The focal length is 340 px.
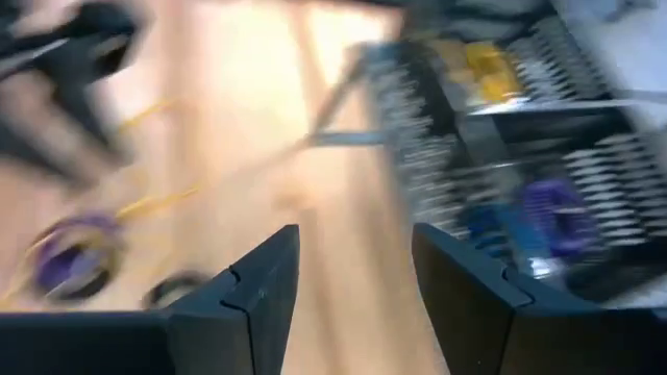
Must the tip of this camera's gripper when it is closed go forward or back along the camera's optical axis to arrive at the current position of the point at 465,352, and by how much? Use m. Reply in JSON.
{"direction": "back", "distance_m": 0.032}

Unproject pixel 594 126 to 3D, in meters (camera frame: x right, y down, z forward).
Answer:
(0.192, -0.045, 0.246)

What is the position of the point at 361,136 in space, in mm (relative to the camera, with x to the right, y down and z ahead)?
(33, -57, 387)

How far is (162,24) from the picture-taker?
0.361 metres

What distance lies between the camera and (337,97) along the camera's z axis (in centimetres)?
40.0

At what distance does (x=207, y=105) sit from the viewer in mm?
340

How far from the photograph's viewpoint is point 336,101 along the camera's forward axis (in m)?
0.396

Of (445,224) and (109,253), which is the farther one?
(109,253)

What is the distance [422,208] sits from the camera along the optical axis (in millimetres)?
207

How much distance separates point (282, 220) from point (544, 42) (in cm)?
26.8

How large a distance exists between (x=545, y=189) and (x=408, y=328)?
0.562 ft

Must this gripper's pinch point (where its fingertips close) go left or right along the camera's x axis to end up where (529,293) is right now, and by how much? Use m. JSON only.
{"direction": "right", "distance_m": 0.027}

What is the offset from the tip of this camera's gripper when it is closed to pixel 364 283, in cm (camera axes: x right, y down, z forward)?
(2.0, 7.2, 21.1)

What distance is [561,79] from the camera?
267 millimetres

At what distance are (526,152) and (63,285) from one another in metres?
0.349

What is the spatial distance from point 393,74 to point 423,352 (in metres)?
0.247

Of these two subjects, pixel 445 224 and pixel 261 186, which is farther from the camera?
pixel 261 186

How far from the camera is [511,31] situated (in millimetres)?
288

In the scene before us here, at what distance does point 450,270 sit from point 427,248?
0.013 m

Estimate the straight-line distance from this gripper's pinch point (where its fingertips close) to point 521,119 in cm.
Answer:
16.0

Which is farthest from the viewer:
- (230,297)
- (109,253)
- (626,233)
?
(109,253)

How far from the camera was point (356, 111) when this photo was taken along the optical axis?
1.315 ft

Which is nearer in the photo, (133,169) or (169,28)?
(133,169)

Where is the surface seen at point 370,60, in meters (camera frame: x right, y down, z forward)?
(0.028, -0.091, 0.244)

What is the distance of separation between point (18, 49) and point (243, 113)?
0.181 metres

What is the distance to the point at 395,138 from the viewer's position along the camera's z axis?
0.224m

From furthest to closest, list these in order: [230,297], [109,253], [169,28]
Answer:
[169,28], [109,253], [230,297]
